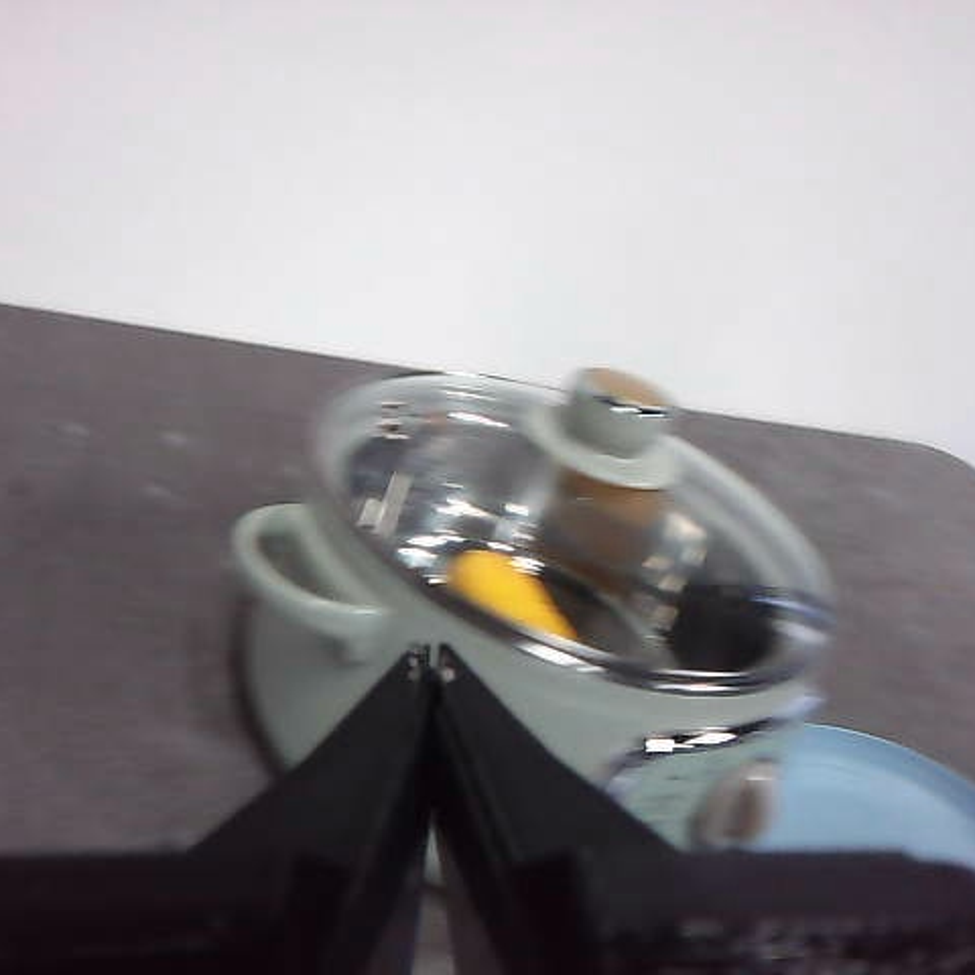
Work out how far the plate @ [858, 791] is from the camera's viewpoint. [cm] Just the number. 49.7
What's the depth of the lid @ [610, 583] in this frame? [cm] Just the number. 47.9
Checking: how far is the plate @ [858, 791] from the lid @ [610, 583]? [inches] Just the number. 7.0
